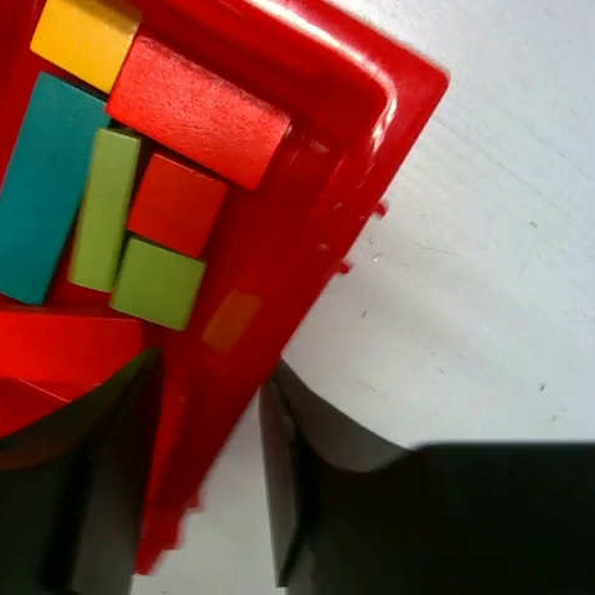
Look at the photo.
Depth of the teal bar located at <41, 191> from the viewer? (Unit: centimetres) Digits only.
15.3
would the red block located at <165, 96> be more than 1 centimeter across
Yes.
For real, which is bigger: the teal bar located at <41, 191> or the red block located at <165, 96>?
teal bar
